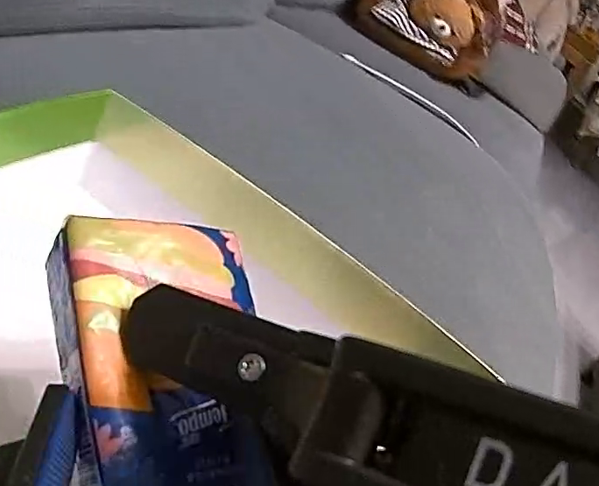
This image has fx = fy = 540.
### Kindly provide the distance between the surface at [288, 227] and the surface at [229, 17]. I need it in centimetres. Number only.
54.9

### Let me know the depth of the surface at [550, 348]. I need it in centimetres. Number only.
46.7

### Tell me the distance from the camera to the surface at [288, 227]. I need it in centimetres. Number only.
27.1

